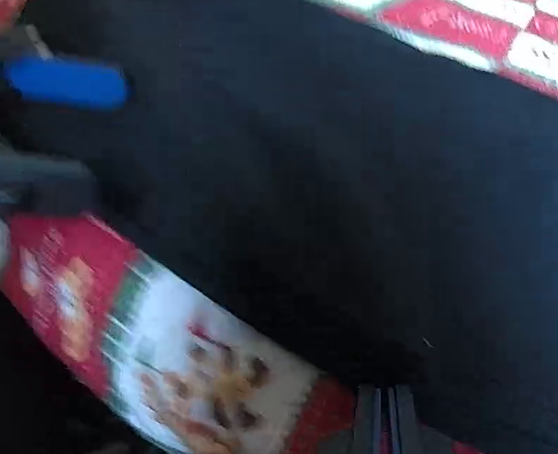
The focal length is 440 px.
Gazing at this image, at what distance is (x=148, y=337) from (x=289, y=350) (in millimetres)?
53

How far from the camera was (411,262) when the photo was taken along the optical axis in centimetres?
13.0

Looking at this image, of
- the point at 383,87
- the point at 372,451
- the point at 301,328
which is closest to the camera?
the point at 372,451

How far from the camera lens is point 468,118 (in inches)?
6.36

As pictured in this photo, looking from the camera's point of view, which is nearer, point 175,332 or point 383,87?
point 175,332

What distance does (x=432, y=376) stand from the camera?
0.369 ft

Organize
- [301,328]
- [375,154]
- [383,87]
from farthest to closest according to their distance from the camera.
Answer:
[383,87] > [375,154] > [301,328]

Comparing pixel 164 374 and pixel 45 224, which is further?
pixel 45 224

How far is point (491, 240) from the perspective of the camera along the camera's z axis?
129mm

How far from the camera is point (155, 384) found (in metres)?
0.14

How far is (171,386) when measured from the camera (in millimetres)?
140

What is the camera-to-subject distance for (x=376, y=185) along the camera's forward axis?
0.481 ft

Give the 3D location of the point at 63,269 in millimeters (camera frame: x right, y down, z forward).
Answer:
(-97, 15, 176)

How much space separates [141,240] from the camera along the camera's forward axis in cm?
16.5

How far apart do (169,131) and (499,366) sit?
0.15m

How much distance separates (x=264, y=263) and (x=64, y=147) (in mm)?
130

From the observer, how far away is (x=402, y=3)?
11.10 inches

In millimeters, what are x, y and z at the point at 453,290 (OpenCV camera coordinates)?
(52, 19, 123)

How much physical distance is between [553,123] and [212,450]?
0.19m

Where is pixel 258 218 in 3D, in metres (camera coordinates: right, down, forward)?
(-0.007, -0.003, 0.151)

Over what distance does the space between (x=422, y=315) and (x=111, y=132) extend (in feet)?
0.52

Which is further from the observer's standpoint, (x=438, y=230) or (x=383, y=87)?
(x=383, y=87)

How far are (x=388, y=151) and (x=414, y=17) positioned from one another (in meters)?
0.17
